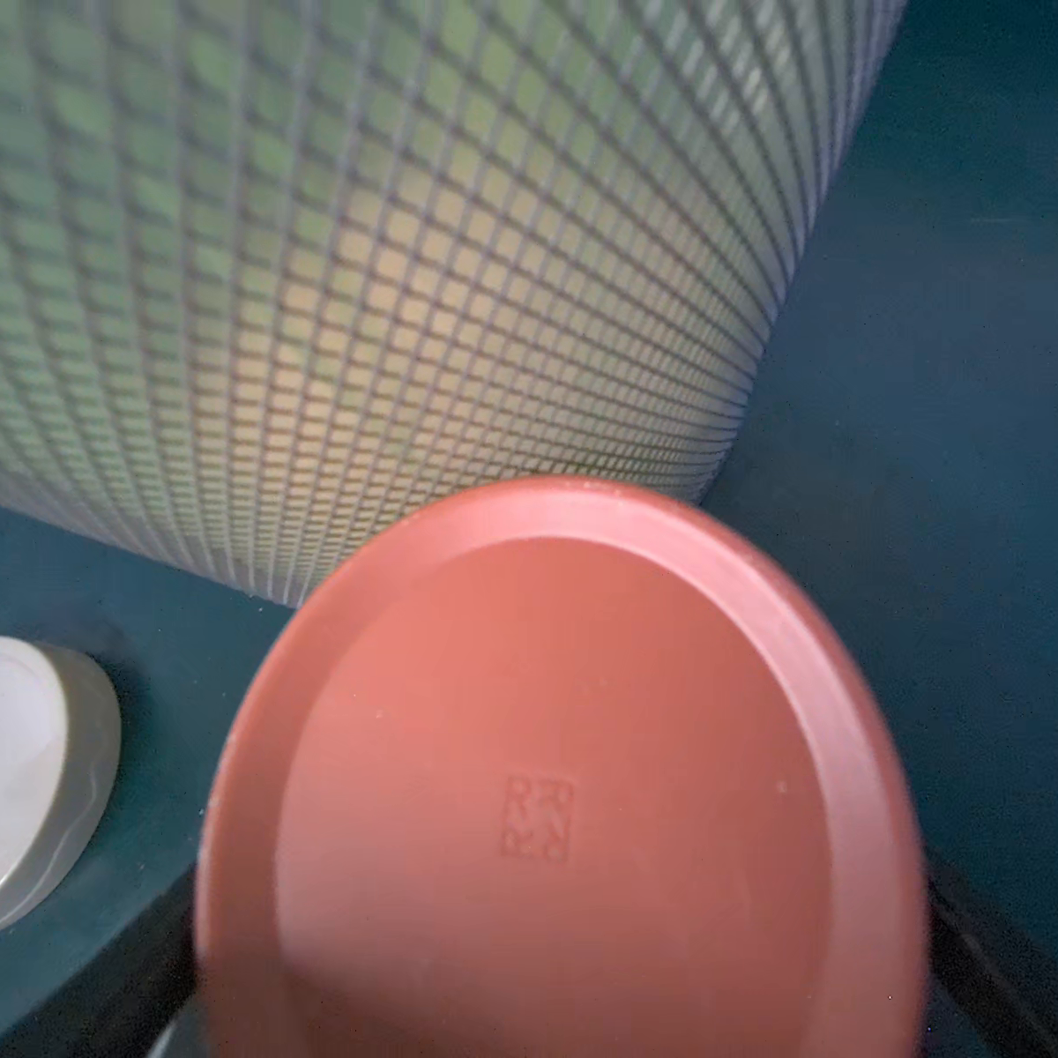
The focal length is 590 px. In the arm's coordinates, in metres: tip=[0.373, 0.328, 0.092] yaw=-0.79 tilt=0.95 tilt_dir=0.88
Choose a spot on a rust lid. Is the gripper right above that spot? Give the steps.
Rust lid: at (562, 778)
Spot straight below the gripper: (550, 838)
Offset right in the picture ~ 0.006 m
Offset up in the picture ~ 0.006 m
Picture right, in the arm's axes = (cos(yaw), sin(yaw)) = (cos(-0.79), sin(-0.79)) = (0.704, -0.710)
Picture up, in the arm's axes = (-sin(yaw), cos(yaw)) = (0.710, 0.704)
Move = offset right * picture right + offset up * picture up = 0.006 * (0.704, -0.710) + 0.006 * (0.710, 0.704) = (0.008, 0.000) m
New position = tip + move = (0.373, 0.328) + (0.008, 0.000) = (0.381, 0.328) m
Length of the move = sqrt(0.008**2 + 0.000**2) = 0.008 m
Lined up (within 0.02 m)? 0.008 < 0.02, so yes
